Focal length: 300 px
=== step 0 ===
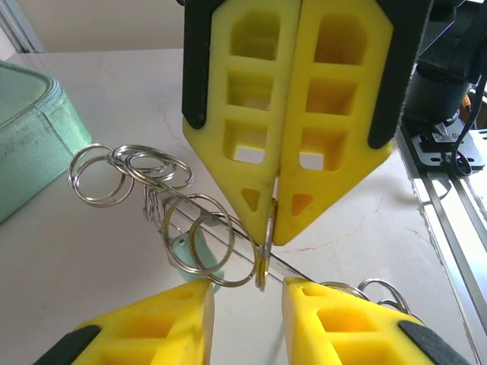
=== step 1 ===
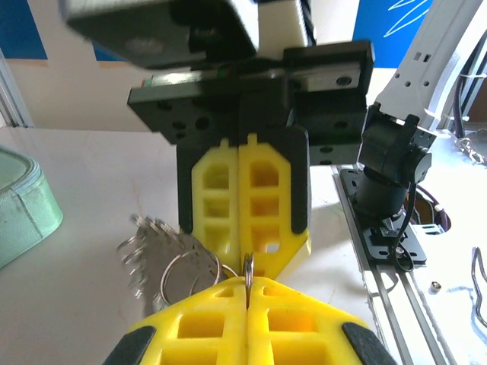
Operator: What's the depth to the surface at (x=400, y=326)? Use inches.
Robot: approximately 11.7 in
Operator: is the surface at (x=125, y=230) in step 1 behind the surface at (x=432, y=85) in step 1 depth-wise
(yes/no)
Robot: yes
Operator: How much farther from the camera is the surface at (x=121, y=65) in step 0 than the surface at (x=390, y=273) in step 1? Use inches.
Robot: 8.1 in
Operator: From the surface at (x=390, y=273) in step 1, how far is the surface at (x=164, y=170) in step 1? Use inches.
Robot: approximately 14.9 in
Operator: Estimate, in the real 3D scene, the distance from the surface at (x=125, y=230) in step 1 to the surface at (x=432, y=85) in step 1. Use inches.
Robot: approximately 16.0 in
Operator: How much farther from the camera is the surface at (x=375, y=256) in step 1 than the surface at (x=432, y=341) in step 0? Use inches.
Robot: 11.8 in
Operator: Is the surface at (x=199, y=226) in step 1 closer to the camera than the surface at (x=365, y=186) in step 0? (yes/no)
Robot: yes
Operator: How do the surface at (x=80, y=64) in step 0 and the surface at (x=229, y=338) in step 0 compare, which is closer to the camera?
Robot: the surface at (x=229, y=338) in step 0
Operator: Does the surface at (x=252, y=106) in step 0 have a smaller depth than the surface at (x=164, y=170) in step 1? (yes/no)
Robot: yes
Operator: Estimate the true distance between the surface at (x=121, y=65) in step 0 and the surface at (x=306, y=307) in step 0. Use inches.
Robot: approximately 23.4 in
